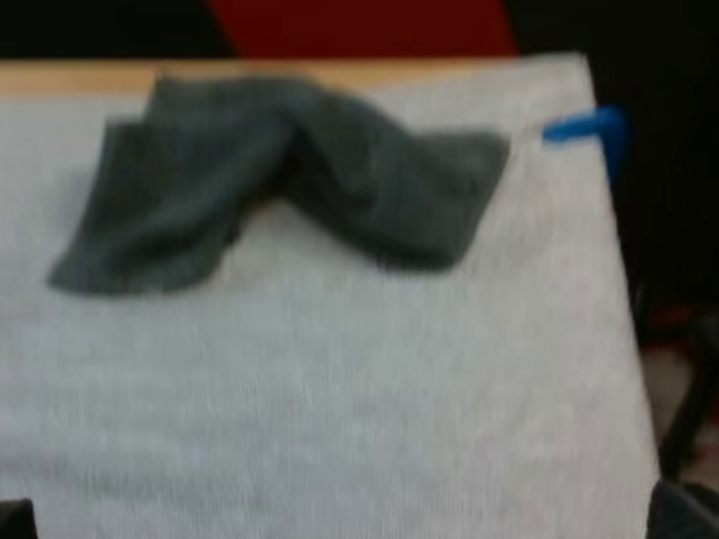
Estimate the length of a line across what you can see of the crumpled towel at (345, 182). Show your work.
Real span ~ 25.4 cm
Edges: (94, 187), (497, 180)
Apparent span = sqrt((497 - 94)**2 + (187 - 180)**2) = 403 px
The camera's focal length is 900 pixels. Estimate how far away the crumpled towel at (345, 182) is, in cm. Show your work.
Depth = focal length * real span / apparent span = 900 * 25.4 / 403 = 56.7 cm
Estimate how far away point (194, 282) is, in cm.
55.1
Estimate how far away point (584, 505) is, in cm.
46.5
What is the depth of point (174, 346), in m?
0.531
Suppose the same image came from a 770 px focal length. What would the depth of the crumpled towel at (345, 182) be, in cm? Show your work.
Depth = focal length * real span / apparent span = 770 * 25.4 / 403 = 48.5 cm
